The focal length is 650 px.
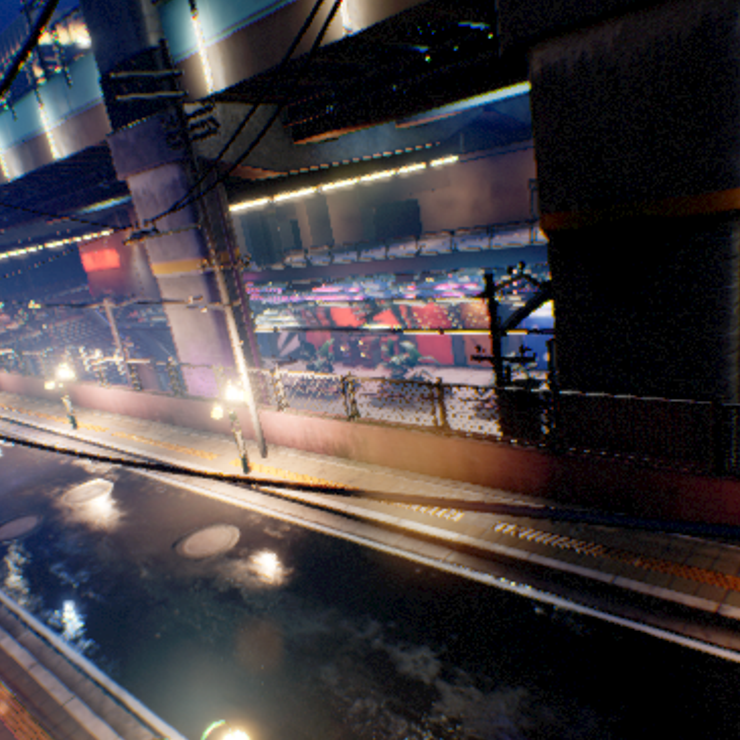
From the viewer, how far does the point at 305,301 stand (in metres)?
35.8

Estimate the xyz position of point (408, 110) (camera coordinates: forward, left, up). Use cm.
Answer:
(1865, -93, 702)

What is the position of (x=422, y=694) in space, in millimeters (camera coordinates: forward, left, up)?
(8578, -690, -4422)

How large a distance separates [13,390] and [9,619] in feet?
70.8

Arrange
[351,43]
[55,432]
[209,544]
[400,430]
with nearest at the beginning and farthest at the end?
[209,544] → [400,430] → [351,43] → [55,432]

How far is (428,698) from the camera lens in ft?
27.9

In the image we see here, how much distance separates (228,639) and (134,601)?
2622 millimetres

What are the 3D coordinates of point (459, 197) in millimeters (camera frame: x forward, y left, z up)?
(62125, -7775, 15467)

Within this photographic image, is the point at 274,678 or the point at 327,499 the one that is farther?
the point at 327,499

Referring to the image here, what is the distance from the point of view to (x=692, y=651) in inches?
344

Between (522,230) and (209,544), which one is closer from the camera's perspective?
(209,544)

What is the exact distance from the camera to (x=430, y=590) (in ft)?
35.3

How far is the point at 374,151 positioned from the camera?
24590mm

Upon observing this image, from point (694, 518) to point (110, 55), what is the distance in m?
19.4

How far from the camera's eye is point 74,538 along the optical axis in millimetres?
14690

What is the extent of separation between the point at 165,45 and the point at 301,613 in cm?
1223

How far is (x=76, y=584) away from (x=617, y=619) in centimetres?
1018

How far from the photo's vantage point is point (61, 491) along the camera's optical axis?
1766 centimetres

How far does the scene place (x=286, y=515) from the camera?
14.1 meters

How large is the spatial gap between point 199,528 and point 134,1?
14419 mm

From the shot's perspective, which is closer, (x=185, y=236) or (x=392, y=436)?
(x=392, y=436)

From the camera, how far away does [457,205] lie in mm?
62499

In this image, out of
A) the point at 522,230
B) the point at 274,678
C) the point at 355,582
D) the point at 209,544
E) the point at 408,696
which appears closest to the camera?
the point at 408,696
